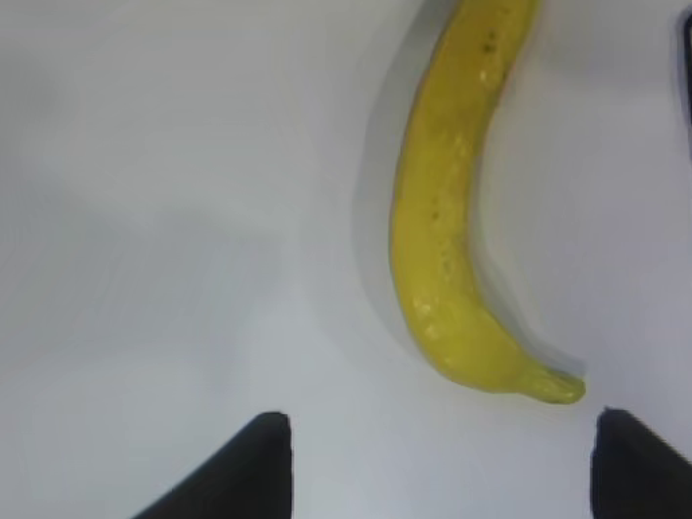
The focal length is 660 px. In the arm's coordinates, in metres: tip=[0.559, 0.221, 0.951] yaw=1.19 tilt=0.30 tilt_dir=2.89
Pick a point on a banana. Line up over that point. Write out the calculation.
Banana: pixel (461, 339)
Spot straight below the gripper: (452, 337)
Error right in the image ≈ 0.004 m
Error up in the image ≈ -0.001 m
Image right, in the arm's axes = (cos(yaw), sin(yaw)) = (cos(1.19), sin(1.19)) = (0.372, 0.928)
Image up, in the arm's axes = (-sin(yaw), cos(yaw)) = (-0.928, 0.372)
Move = error right × image right + error up × image up = 0.004 × (0.372, 0.928) + (-0.001) × (-0.928, 0.372) = (0.002, 0.003) m
Goal = tip + move = (0.559, 0.221) + (0.002, 0.003) = (0.561, 0.224) m
Distance to move = √(0.002² + 0.003²) = 0.004 m
Lined up already (within 0.02 m)? 0.004 < 0.02, so yes
